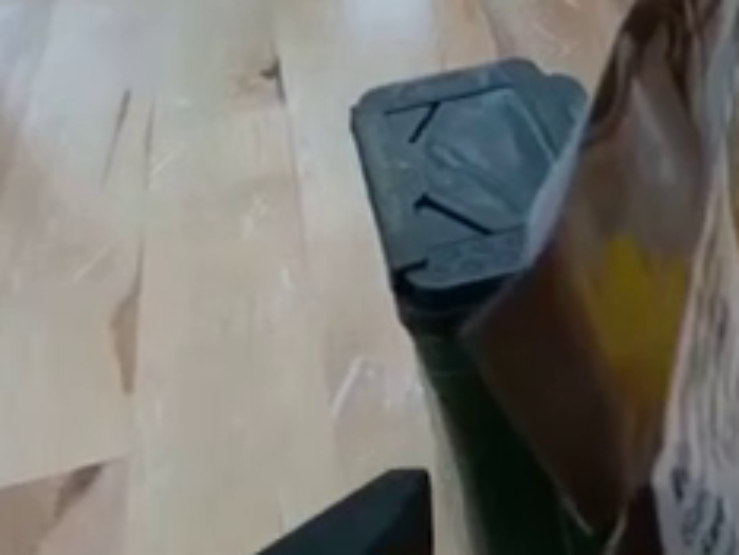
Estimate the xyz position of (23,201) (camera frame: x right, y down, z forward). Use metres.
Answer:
(-0.100, -0.022, 0.335)

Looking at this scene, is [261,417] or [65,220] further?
[65,220]

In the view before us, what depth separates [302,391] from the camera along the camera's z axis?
0.236 m

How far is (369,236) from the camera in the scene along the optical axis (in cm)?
28.1

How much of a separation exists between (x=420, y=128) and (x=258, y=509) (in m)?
0.095

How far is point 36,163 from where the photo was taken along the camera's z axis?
354 millimetres

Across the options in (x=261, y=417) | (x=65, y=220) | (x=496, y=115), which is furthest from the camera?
(x=65, y=220)

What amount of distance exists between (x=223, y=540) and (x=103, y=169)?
0.168 m

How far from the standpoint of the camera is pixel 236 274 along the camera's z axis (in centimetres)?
27.9

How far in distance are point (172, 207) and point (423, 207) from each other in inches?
7.45

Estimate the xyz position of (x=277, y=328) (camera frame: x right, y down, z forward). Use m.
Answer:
(-0.021, 0.013, 0.257)

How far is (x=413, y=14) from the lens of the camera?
0.390 meters

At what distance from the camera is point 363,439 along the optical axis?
21.9 centimetres

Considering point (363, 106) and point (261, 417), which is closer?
point (363, 106)

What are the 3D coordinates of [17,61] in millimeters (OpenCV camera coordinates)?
(-129, -80, 426)

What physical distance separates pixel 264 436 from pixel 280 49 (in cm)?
19.9

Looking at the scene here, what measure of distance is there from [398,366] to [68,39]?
0.258m

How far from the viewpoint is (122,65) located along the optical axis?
1.330 feet

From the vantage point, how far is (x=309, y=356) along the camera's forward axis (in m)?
0.246

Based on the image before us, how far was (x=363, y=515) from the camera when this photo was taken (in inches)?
3.57

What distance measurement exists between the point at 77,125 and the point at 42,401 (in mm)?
142

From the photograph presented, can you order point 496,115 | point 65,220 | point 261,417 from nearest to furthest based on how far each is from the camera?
point 496,115, point 261,417, point 65,220
